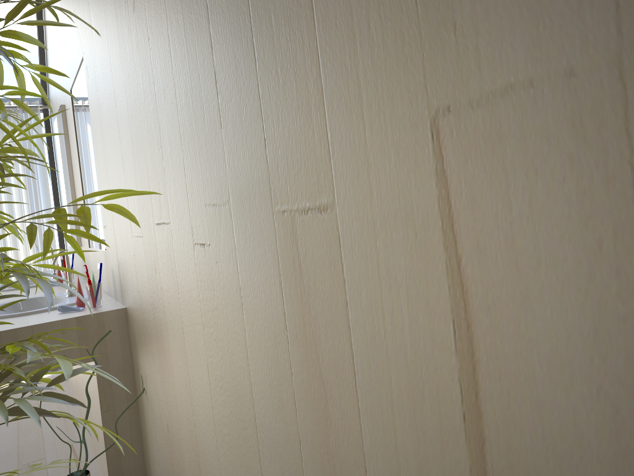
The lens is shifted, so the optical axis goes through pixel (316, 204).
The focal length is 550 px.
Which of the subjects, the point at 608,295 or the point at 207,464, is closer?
the point at 608,295

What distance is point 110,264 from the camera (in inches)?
92.7

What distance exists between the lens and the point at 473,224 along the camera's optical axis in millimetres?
467

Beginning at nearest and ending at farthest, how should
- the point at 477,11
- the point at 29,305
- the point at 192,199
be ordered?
the point at 477,11 < the point at 192,199 < the point at 29,305

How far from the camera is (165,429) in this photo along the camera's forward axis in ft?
5.58

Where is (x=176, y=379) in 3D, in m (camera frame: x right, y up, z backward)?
(-0.38, -0.48, -1.50)

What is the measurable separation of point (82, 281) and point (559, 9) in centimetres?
335

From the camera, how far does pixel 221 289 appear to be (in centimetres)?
108

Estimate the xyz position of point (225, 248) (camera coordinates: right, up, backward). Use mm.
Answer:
(-172, -82, -1031)

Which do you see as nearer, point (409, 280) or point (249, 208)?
point (409, 280)

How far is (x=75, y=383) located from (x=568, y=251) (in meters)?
3.25

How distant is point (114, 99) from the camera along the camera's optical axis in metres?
1.87

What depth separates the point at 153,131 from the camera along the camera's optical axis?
1429mm

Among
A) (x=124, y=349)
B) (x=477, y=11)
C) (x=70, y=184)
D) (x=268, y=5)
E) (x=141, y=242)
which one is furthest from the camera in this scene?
(x=70, y=184)

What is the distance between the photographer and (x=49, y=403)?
11.5 ft

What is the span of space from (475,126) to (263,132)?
0.43m

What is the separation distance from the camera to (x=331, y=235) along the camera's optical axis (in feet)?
2.23

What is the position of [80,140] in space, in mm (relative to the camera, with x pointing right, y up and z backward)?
(-1236, 337, -2861)

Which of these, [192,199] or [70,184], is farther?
[70,184]

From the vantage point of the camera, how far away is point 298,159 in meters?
0.74

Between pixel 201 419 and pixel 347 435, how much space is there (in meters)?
0.73

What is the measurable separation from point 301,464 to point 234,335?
28cm

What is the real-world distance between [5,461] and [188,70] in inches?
100
